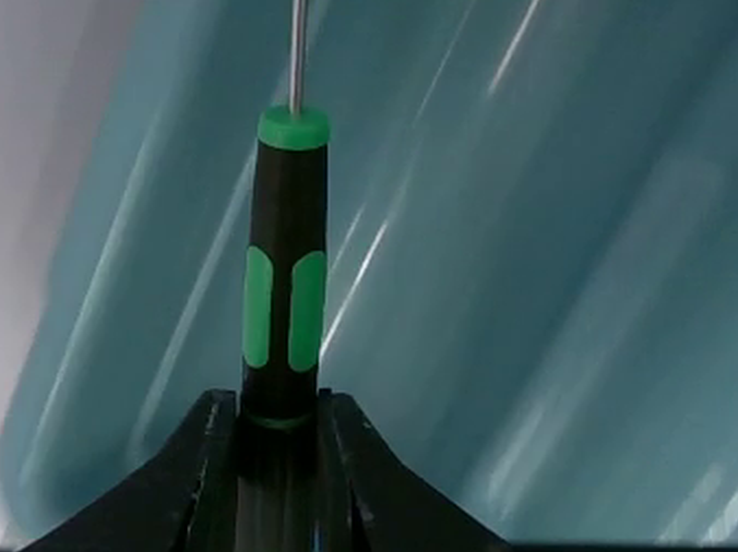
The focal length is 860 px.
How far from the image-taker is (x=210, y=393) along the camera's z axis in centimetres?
13.8

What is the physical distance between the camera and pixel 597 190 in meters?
0.255

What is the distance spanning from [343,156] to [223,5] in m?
0.069

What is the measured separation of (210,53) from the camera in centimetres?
21.8

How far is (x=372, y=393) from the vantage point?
0.953 ft

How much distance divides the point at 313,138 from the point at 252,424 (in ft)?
0.152

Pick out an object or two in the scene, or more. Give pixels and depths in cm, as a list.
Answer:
- black-and-green screwdriver (284, 276): 12.1 cm

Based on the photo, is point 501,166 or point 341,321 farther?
point 341,321

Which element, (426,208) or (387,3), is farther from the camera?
(426,208)

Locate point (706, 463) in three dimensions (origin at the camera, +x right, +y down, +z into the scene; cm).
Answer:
(8.9, 5.0, 23.8)

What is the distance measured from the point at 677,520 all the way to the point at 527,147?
114mm

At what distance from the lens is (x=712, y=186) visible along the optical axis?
17.9cm

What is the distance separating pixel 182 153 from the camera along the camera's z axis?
229 mm

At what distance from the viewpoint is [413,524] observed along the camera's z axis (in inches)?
3.41

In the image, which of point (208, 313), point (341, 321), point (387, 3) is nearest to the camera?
point (387, 3)

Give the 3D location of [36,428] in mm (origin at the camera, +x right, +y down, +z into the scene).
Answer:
(-101, 46, 251)

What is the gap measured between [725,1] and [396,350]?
0.451 feet

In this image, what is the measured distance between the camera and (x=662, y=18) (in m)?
0.246
